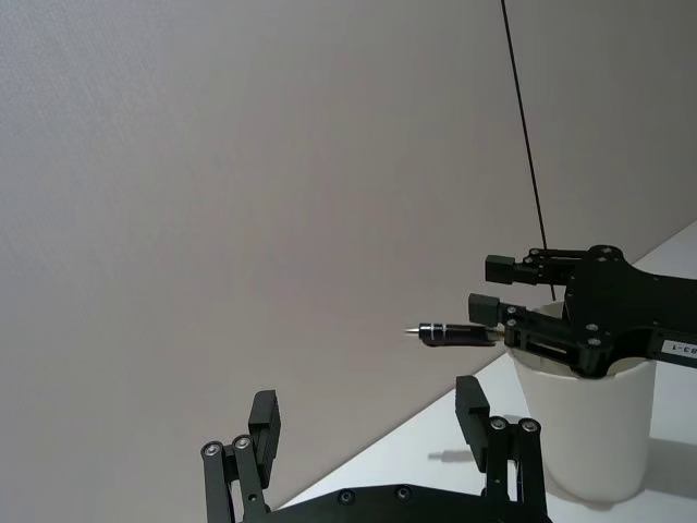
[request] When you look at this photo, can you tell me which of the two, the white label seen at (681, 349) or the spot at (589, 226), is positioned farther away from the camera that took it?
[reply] The spot at (589, 226) is deeper.
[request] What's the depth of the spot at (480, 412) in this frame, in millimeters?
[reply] The camera is 157 millimeters from the spot at (480, 412).
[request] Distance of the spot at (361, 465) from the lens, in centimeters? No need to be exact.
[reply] Estimated at 38 centimeters.
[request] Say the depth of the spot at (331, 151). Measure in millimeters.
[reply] Around 351 millimeters.
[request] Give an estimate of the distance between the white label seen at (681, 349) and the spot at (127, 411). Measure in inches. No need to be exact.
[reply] About 13 inches apart.
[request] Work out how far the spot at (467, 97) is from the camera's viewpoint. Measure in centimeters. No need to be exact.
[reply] Around 41 centimeters.
